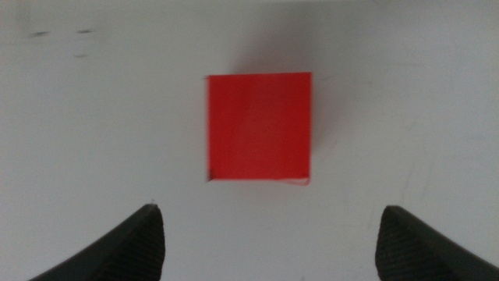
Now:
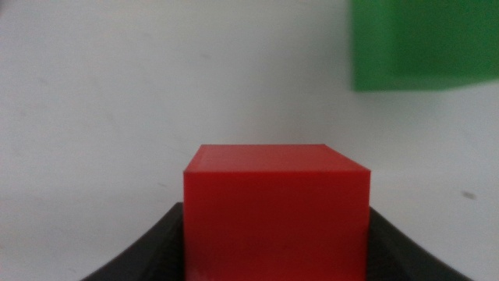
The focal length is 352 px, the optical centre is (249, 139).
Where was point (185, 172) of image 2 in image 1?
moved
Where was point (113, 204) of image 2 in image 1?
out of view
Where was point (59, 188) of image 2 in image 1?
out of view
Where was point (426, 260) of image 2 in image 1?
on the gripper
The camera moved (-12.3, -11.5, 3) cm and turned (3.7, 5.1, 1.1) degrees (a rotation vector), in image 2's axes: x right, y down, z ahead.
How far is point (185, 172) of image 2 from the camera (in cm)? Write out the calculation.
Same point in image 1: it moved, so can't triangulate
Estimated depth ≈ 9.5 cm
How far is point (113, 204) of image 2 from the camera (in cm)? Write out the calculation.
Same point in image 1: out of view, so can't triangulate
Estimated depth ≈ 18.1 cm
